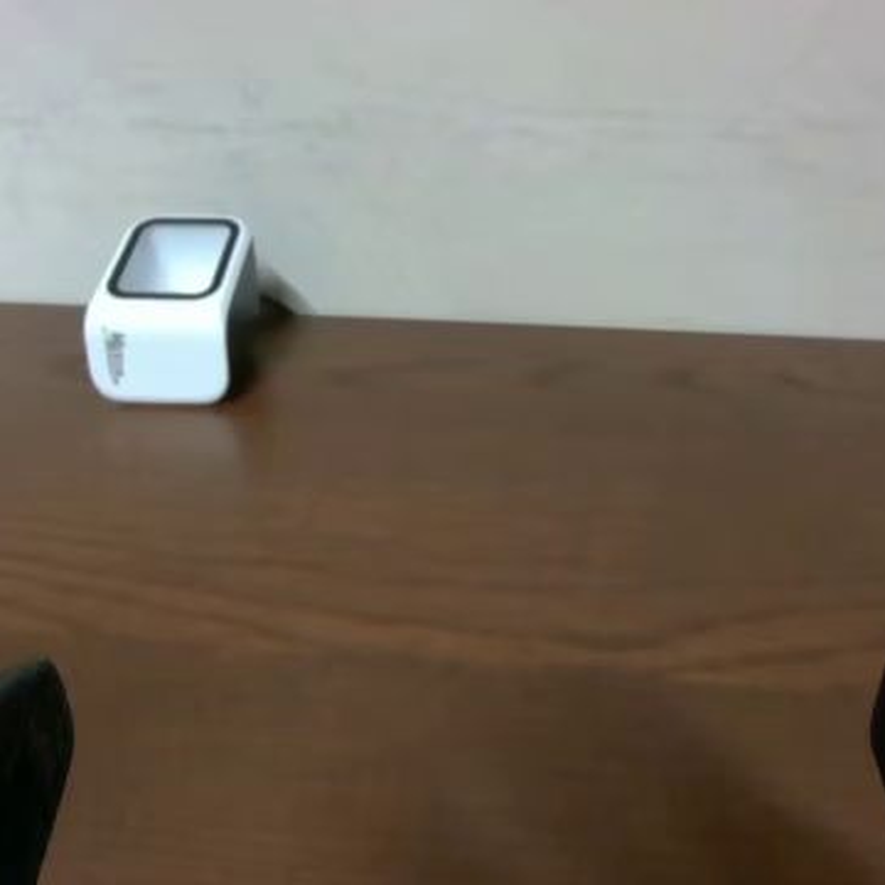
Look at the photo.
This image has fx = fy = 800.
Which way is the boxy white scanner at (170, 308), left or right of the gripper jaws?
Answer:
left
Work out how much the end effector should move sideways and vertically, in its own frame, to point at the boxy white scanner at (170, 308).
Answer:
left 0.174 m / down 0.053 m
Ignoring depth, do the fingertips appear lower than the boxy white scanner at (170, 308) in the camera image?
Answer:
yes
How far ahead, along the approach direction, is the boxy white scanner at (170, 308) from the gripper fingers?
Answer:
~0.387 m
